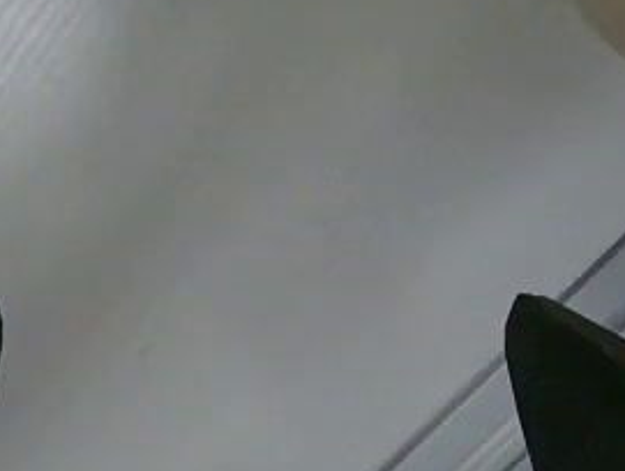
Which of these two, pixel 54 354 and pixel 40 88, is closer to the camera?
pixel 40 88

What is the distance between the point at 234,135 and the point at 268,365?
0.310ft

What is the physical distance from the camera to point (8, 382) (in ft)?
1.107

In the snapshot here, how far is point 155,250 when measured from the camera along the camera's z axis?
1.058 feet

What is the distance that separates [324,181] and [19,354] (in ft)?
0.428

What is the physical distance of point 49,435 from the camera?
1.148 ft

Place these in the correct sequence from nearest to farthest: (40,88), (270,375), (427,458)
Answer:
(40,88) → (270,375) → (427,458)

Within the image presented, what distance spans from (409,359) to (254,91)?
0.125 meters

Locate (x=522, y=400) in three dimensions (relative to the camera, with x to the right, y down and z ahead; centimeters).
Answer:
(3.2, 2.5, 14.4)

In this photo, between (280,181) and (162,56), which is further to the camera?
(280,181)

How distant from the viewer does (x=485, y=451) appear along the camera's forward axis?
39.4 cm

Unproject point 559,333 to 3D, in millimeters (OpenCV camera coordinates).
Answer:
(34, 13, 126)

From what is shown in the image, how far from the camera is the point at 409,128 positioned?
0.316 metres

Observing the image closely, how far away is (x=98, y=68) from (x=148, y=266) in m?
0.075

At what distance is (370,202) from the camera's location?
0.326 metres

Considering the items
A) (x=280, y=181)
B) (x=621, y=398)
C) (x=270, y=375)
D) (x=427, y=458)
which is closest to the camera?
(x=621, y=398)

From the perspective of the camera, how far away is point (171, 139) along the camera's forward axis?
1.004ft

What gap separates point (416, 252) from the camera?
33.8 centimetres

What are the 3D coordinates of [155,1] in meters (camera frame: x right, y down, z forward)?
(-0.051, -0.075, 0.286)

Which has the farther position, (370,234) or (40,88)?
(370,234)

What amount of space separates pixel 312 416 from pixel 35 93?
0.543ft

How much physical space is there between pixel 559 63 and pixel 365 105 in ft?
0.225

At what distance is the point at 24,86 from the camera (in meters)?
0.291
